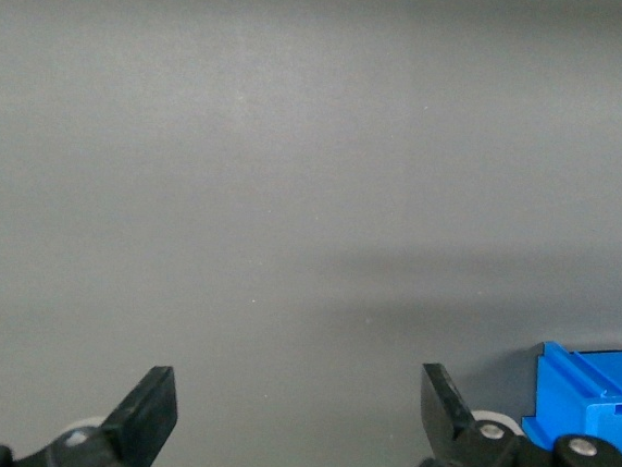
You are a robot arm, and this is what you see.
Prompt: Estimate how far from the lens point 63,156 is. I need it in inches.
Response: 21.6 inches

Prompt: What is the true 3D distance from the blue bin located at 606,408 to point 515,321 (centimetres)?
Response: 14.7 centimetres

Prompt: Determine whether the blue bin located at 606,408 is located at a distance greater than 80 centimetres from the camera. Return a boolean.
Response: false

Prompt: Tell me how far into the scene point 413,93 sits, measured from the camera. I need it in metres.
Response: 0.522 metres

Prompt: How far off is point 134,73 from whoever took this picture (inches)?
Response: 20.8 inches

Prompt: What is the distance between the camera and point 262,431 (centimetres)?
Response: 60.9 centimetres

